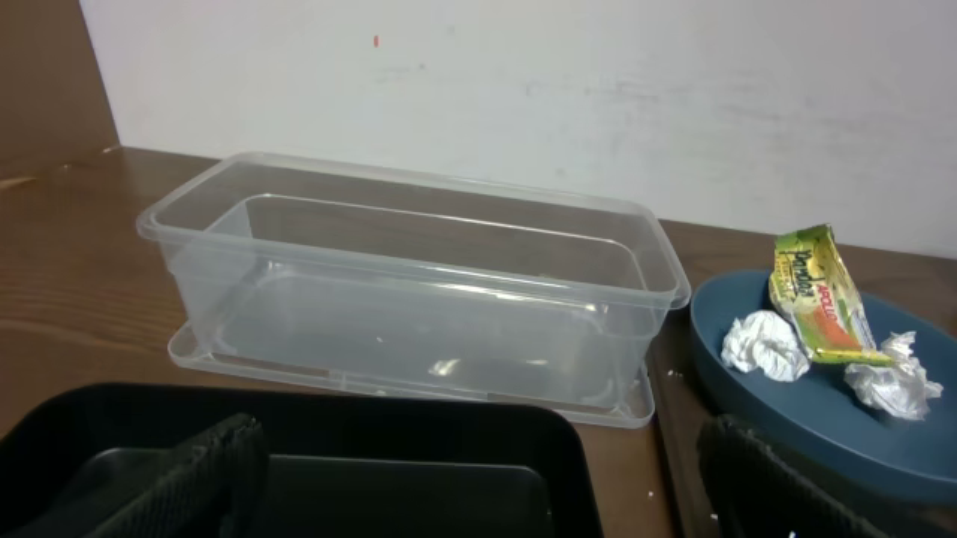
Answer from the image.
Operator: For someone being photographed and looking back at this camera, is the white tissue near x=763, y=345 on their left or right?
Robot: left
Operator: Which way must the camera pan, left or right, for the white tissue to arrive at the middle of the frame?
Robot: right
